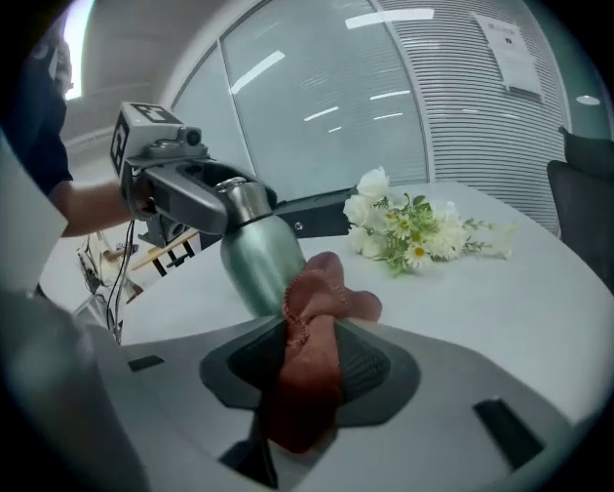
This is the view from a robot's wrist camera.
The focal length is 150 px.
Is it the case that the cloth at pixel x=312, y=357 lies farther from the camera than the point at x=368, y=230?
Answer:
no
Guess how far the point at x=381, y=139 is from the lens. Give it in inches.
Answer:
23.9
Okay, how far behind the point at x=296, y=256 does the point at x=435, y=159 sit? Give it in inches.
Answer:
15.9
Depth to the point at x=329, y=360, please. Give it in inches.
Answer:
3.3
Let me know the depth of the point at x=368, y=132. Give it in inches.
Answer:
24.2
How much distance separates the camera from the point at x=214, y=153? Give it in inches.
Answer:
43.1
